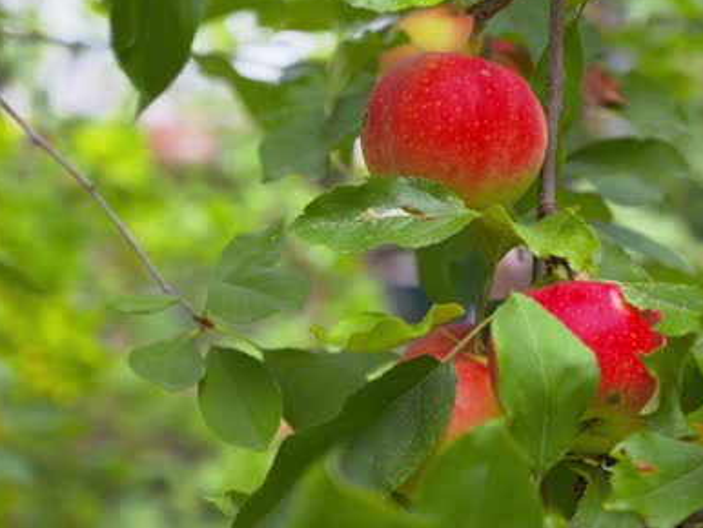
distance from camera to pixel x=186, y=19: 791 millimeters
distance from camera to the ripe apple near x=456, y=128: 711 millimeters
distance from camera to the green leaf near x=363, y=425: 674 millimeters
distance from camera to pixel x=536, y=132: 720 millimeters
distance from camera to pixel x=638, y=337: 662 millimeters
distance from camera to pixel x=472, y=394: 688 millimeters
